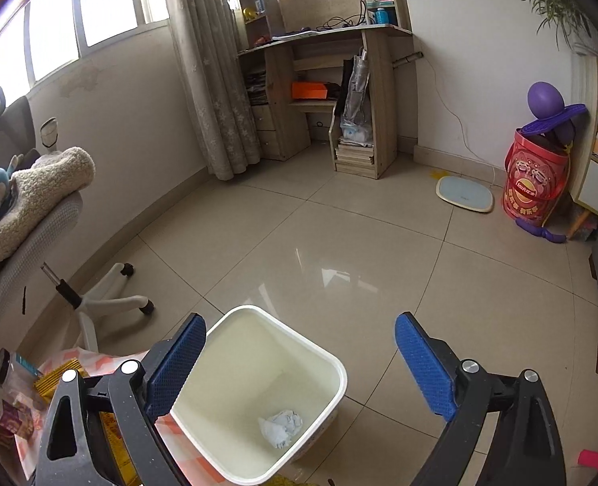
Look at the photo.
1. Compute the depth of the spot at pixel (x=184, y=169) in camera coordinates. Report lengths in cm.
133.2 cm
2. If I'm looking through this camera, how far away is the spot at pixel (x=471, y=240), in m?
0.725 m
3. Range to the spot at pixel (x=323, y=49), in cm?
107.7 cm
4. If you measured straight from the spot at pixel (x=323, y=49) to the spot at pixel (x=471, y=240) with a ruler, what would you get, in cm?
124.1 cm
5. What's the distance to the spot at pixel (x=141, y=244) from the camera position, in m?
1.102 m
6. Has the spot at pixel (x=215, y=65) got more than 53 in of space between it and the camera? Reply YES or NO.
NO
